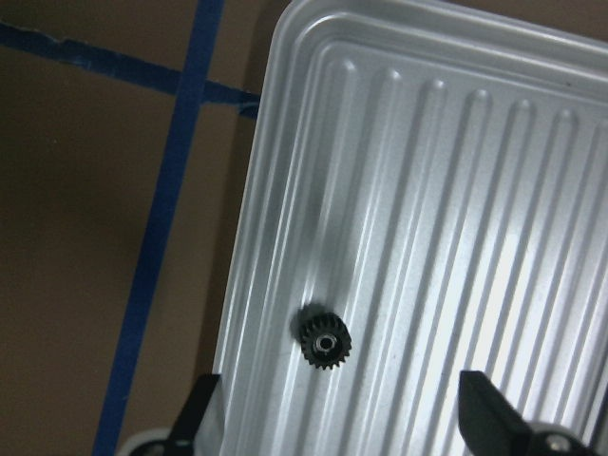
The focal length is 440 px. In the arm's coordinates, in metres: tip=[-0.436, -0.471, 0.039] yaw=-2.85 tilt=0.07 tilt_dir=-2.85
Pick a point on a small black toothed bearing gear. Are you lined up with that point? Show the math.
Small black toothed bearing gear: at (324, 332)
Going straight down, the gripper lands at: (331, 364)
Gap right in the image ~ -0.002 m
Gap up in the image ~ 0.013 m
Image right, in the arm's axes = (cos(yaw), sin(yaw)) = (cos(-2.85), sin(-2.85)) = (-0.958, -0.287)
Image up, in the arm's axes = (-sin(yaw), cos(yaw)) = (0.287, -0.958)
Move = gap right * image right + gap up * image up = -0.002 * (-0.958, -0.287) + 0.013 * (0.287, -0.958) = (0.006, -0.012) m
Goal = tip + move = (-0.436, -0.471) + (0.006, -0.012) = (-0.430, -0.483) m
Length of the move = sqrt(0.006**2 + (-0.012)**2) = 0.013 m
Lined up (within 0.02 m)? 0.013 < 0.02, so yes
